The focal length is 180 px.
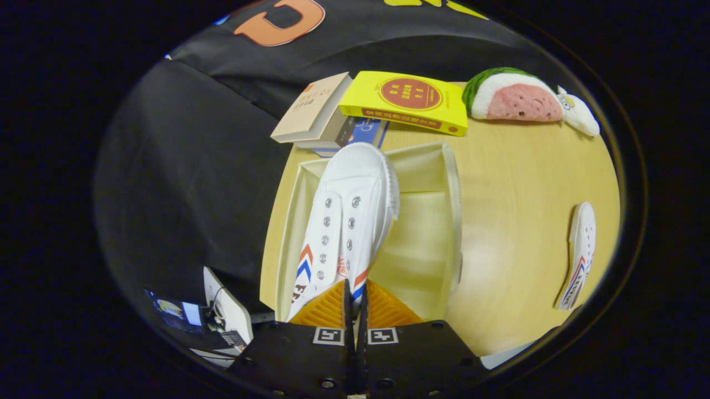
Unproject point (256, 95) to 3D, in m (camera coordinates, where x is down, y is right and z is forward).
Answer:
(-0.549, -0.457, 0.536)

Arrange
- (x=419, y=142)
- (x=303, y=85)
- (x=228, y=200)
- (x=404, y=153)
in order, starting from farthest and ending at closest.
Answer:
(x=228, y=200)
(x=303, y=85)
(x=419, y=142)
(x=404, y=153)

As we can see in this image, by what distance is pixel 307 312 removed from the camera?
8.4cm

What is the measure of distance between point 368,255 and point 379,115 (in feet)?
1.076

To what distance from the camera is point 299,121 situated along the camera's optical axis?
0.359m

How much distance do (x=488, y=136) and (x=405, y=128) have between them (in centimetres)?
19.9

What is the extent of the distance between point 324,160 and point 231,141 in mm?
662

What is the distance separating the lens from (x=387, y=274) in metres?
0.283

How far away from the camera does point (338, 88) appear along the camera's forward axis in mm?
356

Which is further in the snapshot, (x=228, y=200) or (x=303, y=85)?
(x=228, y=200)

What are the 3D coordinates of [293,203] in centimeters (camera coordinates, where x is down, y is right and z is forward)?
(-0.1, -9.1, 23.2)

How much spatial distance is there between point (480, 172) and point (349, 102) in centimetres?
30.6

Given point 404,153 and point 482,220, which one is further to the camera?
point 482,220

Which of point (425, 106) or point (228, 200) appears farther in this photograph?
point (228, 200)

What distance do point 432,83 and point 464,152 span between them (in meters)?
0.218

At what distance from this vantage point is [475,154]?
0.291m

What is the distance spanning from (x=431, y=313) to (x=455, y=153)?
346 mm

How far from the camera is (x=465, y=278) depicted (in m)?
0.227

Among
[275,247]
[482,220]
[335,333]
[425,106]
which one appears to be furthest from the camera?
[275,247]

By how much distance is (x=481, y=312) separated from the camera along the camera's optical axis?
0.184m

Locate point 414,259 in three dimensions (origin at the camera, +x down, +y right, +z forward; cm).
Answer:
(10.4, 9.0, 27.3)

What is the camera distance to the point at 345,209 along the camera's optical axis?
139mm

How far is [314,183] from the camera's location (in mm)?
263
